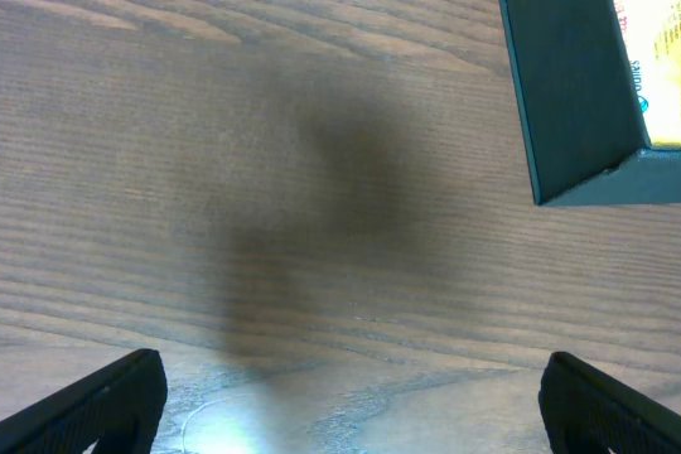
(1) With depth held fixed, what translation aligns the gripper with the yellow snack packet at (x=665, y=24)?
Solution: The offset is 151 mm right and 74 mm up.
(2) How far forward along the gripper's pointing direction does the yellow snack packet at (x=665, y=24) sit relative to the gripper's fingertips?
Solution: Approx. 146 mm.
